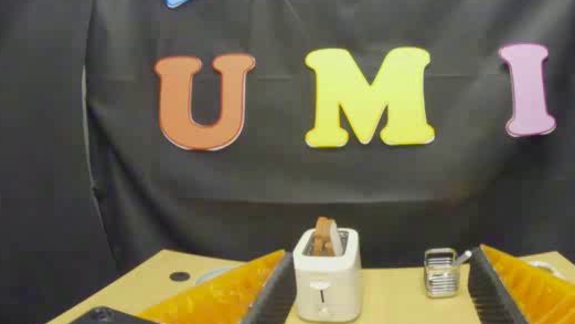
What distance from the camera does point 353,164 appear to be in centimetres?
93.8

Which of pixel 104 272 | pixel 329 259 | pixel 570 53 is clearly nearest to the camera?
pixel 329 259

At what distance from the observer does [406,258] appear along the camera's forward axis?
93.2cm

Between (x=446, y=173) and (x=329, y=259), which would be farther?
(x=446, y=173)

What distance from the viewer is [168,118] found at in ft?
3.437

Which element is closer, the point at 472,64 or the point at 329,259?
the point at 329,259

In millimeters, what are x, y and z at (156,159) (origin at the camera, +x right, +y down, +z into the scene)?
(-406, 4, 1063)

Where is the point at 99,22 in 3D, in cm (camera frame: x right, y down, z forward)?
(-70.0, -50.7, 106.6)

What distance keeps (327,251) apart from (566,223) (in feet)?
2.519

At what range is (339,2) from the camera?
0.925 m

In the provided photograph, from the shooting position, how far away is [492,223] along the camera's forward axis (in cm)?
88.9

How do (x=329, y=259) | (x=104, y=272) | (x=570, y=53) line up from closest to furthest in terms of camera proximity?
1. (x=329, y=259)
2. (x=570, y=53)
3. (x=104, y=272)

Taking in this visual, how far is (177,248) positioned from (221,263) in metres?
0.247

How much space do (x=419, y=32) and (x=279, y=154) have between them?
21.57 inches

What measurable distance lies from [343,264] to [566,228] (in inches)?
30.39

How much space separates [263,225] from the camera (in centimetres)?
100.2

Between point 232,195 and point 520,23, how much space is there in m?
1.015

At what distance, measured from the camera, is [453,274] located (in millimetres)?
651

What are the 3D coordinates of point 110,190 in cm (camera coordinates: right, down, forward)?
(-60.6, 12.8, 112.4)

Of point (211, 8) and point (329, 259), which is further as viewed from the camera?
point (211, 8)

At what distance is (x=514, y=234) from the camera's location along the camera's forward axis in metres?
0.884

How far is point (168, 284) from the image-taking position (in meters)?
0.803

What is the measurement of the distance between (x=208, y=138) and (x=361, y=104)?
0.445 metres
